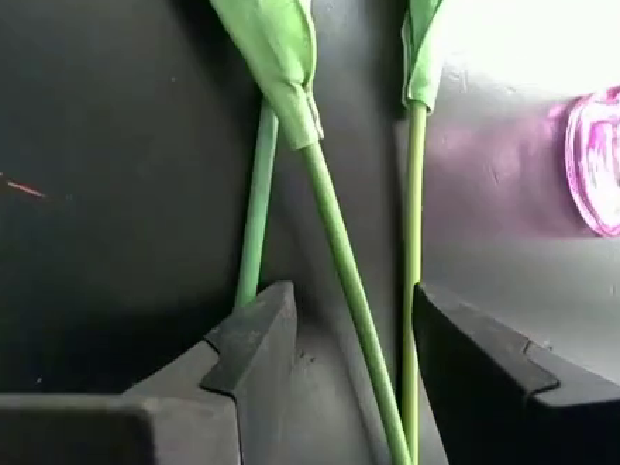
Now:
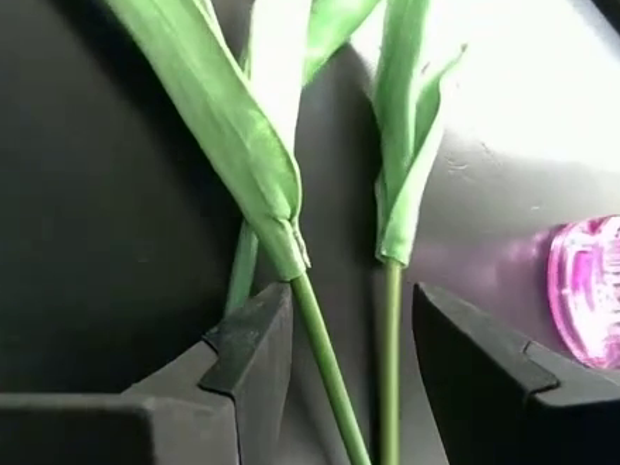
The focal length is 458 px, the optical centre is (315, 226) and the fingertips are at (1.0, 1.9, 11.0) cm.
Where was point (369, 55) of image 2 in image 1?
out of view
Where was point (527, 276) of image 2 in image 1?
[545, 150]
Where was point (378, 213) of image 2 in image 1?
[404, 57]
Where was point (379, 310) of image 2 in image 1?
[403, 159]
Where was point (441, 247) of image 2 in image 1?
[464, 130]
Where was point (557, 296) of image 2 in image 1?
[573, 168]
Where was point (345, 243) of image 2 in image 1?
[370, 94]
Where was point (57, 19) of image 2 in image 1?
out of view
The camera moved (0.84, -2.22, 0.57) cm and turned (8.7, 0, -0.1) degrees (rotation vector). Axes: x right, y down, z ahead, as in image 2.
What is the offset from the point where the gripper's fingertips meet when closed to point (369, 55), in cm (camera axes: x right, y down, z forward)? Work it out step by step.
Same point in image 1: out of view, so can't triangulate
Depth by eye ≈ 15.0 cm
Right of the camera = (x − centre x) × depth / focal length = (369 − 315) × 15.0 / 458 = 1.8 cm
Down from the camera = (y − centre y) × depth / focal length = (55 − 226) × 15.0 / 458 = -5.6 cm
From the fingertips = (right, down, depth) − fingertips = (1.8, -5.6, 15.0) − (1.0, 1.9, 11.0) = (0.8, -7.5, 4.0) cm
If I closed now, would that point be between the fingertips? no
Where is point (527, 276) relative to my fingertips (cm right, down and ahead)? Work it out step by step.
Same point in image 1: (545, 150)
Lens distortion: small
Without the rotation = (545, 150) rotated by (-8.7, 0, 0.1) degrees = (542, 221)
Disparity in y = 221 − 276 = -55 px
Pixels from centre = 221 − 226 = -5 px
Depth = (focal length × move down − pixels from centre × move ahead) / disparity = (458 × (-2.22) − (-5) × 0.57) / (-55) = (-1016.76 − (-2.85)) / (-55) = -1013.91 / (-55) = 18.4 cm
Right of the camera = (x − centre x) × depth / focal length = (527 − 315) × 18.4 / 458 = 8.5 cm
Down from the camera = (y − centre y) × depth / focal length = (276 − 226) × 18.4 / 458 = 2.0 cm
From the fingertips = (right, down, depth) − fingertips = (8.5, 2.0, 18.4) − (1.0, 1.9, 11.0) = (7.5, 0.1, 7.4) cm
If I closed now, would that point be between the fingertips? no
